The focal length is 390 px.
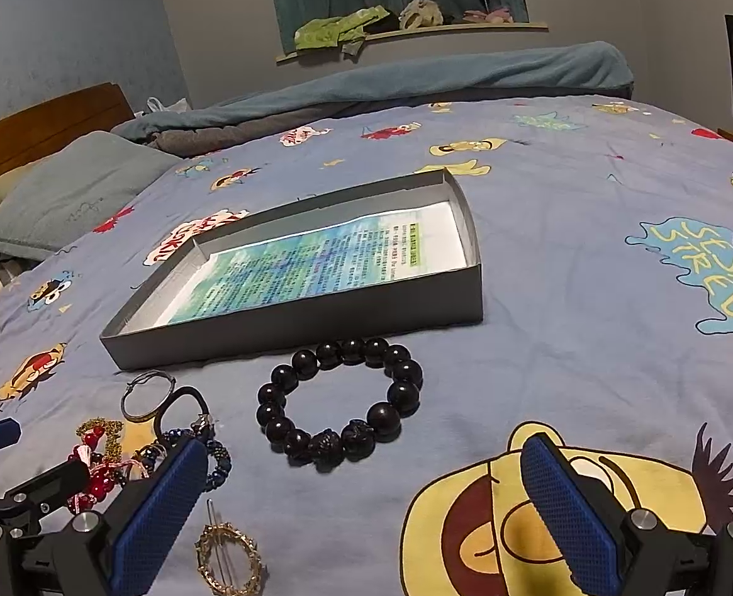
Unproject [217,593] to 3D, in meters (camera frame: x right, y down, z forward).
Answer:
(-0.068, 0.132, 0.128)

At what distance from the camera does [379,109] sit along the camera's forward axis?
1.113 metres

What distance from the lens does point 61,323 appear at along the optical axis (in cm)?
39.7

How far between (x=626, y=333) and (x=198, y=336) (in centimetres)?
26.4

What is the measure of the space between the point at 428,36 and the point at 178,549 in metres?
2.427

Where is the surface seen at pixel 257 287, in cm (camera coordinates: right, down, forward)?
(-9.4, -1.0, 32.9)

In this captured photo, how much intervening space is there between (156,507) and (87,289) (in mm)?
541

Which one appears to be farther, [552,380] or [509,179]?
[509,179]

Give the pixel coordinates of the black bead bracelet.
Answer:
(338, 402)

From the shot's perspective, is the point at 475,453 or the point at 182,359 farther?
the point at 182,359

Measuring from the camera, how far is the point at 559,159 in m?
0.442

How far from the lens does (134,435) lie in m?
0.211

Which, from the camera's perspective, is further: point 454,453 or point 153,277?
point 153,277

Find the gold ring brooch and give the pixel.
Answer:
(230,562)

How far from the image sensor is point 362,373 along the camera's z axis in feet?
0.663

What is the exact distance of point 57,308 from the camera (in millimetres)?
445

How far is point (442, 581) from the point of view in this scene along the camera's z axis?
0.112m

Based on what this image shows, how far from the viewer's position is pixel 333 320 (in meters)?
0.224

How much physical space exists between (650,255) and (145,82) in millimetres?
2412
